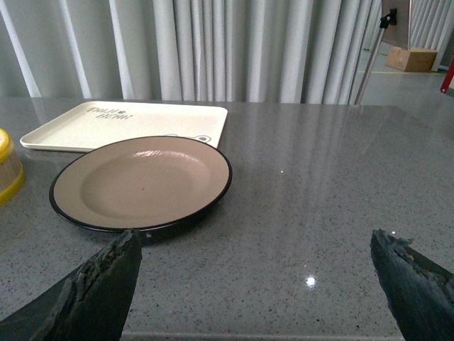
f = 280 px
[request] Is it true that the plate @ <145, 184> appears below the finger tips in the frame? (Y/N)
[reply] N
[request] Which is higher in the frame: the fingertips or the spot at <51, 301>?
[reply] the fingertips
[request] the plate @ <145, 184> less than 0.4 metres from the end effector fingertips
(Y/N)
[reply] Y
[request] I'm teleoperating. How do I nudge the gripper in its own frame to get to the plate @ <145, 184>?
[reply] 0.124 metres left; 0.143 metres down; 0.263 metres forward
